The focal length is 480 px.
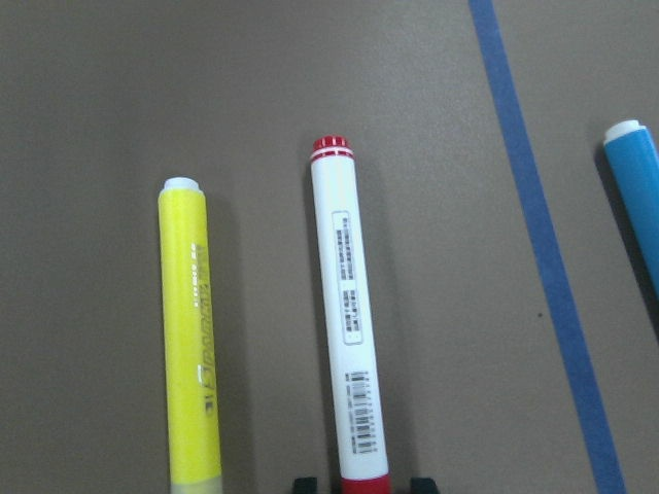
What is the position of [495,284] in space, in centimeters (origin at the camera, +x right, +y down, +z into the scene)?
(6.0, 1.3, 17.4)

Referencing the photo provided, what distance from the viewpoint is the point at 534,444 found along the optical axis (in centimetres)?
16.3

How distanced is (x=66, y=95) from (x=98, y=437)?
0.12m

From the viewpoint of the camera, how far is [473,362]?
0.17 m

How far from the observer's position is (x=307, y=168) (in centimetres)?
18.0

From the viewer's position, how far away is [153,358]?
0.16 metres

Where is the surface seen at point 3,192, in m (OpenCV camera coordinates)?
(-0.117, -0.020, 0.171)

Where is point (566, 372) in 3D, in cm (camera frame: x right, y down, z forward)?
(8.4, 4.3, 16.8)

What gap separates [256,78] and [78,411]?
13.5cm

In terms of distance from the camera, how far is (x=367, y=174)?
0.593ft

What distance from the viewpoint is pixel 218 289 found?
6.63 inches

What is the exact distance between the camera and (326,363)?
0.542ft

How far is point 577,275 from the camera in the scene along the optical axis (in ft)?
0.58

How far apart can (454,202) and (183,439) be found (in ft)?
0.41

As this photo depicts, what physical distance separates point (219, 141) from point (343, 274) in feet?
0.23

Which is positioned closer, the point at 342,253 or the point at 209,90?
the point at 342,253

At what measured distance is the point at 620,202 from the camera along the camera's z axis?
183mm

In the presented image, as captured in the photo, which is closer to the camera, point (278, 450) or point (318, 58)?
point (278, 450)

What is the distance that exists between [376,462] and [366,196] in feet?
0.30

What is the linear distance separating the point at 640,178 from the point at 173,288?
0.556ft

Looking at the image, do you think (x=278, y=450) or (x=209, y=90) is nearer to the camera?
(x=278, y=450)
